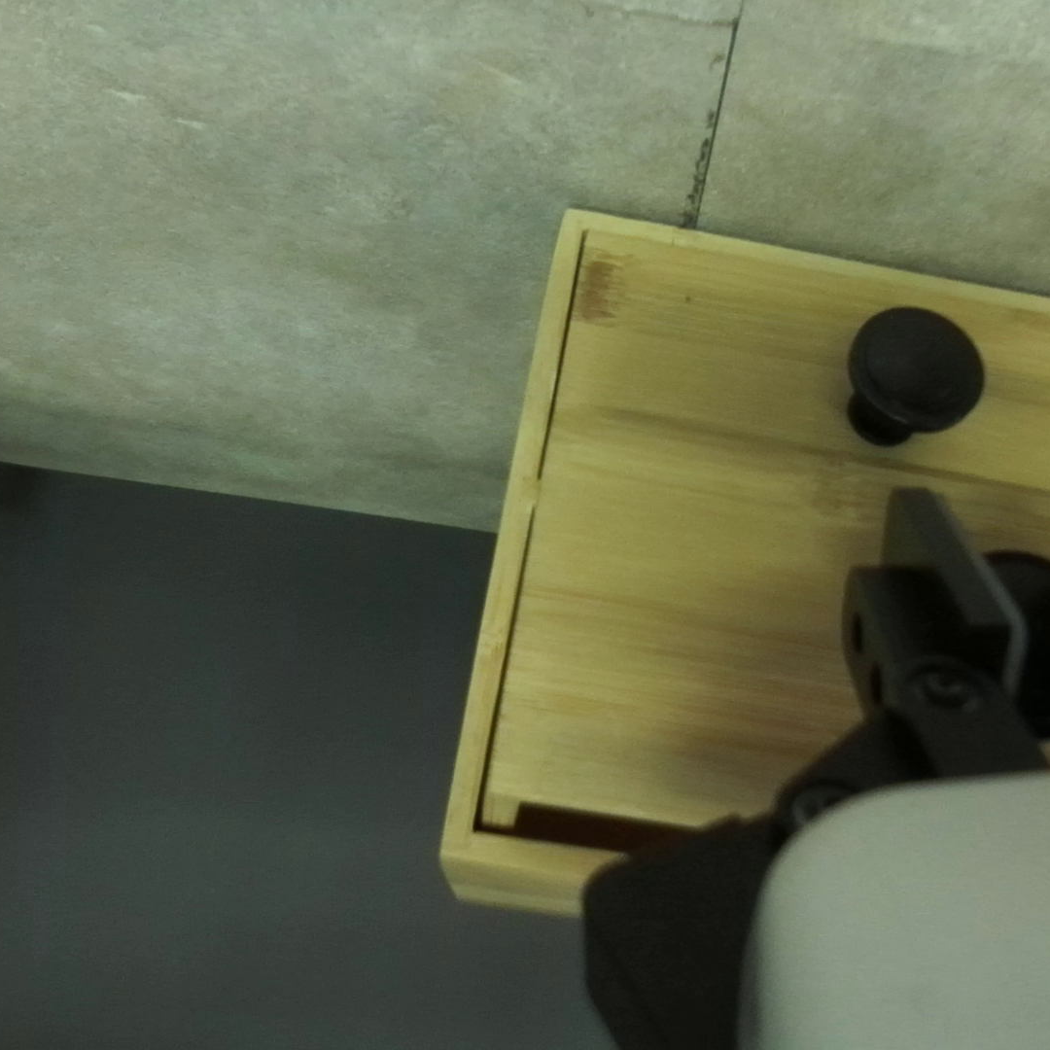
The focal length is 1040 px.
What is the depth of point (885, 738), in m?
0.113
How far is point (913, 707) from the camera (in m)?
0.111
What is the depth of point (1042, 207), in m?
0.247
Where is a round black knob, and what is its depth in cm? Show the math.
Location: (913, 366)
Endpoints: (850, 376), (984, 376)
Apparent span = 984 − 850 = 134 px
Physical span ≈ 2.8 cm
Distance = focal length × physical span / apparent span = 1040 × 2.8 / 134 = 21.7 cm
